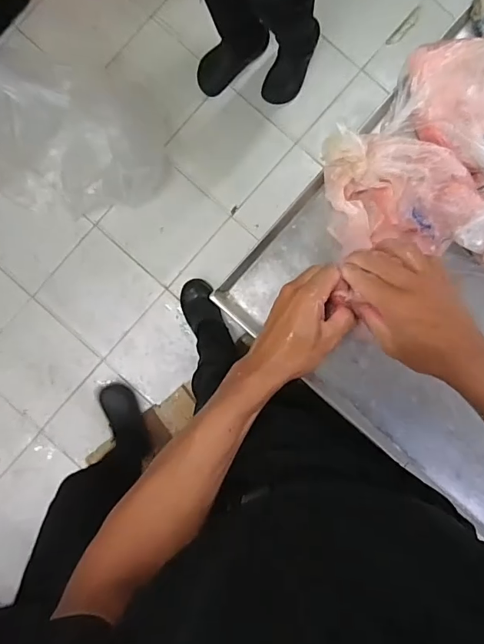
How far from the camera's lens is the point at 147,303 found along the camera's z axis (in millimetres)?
1378

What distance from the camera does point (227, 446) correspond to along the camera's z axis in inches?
15.74

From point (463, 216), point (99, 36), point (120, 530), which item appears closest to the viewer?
point (120, 530)

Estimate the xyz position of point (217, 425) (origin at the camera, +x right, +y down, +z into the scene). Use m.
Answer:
(-0.022, 0.091, 0.390)

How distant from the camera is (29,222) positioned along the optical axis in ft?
4.333

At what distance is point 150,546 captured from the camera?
37.3cm

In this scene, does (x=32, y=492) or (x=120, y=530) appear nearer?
(x=120, y=530)

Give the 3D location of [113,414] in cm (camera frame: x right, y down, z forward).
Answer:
(-39.6, 28.3, 136.0)

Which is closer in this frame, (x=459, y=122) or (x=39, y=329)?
(x=459, y=122)

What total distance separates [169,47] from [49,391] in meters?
1.137

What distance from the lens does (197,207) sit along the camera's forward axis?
135.2 centimetres

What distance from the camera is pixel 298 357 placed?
0.402 meters

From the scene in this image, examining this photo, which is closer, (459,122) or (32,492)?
(459,122)

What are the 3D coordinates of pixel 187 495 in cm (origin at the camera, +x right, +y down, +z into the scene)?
(-4.8, 15.2, 38.8)

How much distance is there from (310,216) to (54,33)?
1414 mm

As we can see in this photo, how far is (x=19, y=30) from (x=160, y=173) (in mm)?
656

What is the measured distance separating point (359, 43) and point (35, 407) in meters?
1.523

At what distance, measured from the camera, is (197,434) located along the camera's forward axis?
38.5cm

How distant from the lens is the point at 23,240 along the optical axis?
133.6cm

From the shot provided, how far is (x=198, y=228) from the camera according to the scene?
4.472 ft

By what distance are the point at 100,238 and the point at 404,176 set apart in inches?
41.81

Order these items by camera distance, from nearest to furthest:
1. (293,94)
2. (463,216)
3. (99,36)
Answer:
1. (463,216)
2. (293,94)
3. (99,36)

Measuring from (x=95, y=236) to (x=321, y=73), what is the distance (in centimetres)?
84.7
